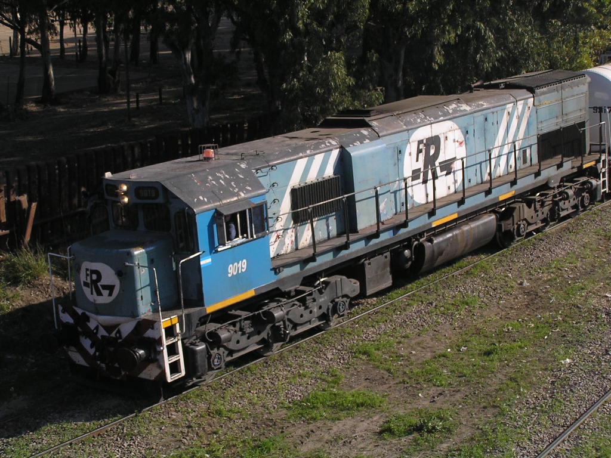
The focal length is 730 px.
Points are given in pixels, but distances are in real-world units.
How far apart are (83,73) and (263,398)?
1528 inches

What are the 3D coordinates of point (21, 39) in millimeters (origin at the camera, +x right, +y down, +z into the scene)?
(-12654, -8449, 32750)

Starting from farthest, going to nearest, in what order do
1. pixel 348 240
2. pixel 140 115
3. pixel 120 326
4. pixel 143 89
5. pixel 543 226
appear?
pixel 143 89 > pixel 140 115 > pixel 543 226 > pixel 348 240 > pixel 120 326

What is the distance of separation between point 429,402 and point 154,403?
154 inches

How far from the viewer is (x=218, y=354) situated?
11.0 m

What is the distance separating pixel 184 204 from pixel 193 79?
47.2 ft

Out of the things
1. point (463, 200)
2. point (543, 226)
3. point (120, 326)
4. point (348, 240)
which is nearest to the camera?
point (120, 326)

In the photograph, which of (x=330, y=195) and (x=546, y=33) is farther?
(x=546, y=33)

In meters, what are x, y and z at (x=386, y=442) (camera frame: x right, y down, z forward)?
(1.01, 2.63, 9.07)

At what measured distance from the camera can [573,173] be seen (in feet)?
61.2

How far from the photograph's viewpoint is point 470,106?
15.9 metres

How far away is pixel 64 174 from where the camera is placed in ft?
55.3

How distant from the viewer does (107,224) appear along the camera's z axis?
11227 millimetres

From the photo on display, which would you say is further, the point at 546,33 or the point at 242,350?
the point at 546,33

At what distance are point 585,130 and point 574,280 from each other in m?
6.38

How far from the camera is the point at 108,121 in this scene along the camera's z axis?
31984 mm

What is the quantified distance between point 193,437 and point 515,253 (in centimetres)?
943

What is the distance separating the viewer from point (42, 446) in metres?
9.59

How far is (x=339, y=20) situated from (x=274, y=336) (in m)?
11.4

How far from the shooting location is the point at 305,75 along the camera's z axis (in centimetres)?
1916

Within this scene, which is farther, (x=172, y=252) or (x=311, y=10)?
(x=311, y=10)

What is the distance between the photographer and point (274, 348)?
39.1ft

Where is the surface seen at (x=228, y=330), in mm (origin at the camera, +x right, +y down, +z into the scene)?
(-1148, 1523, 10992)
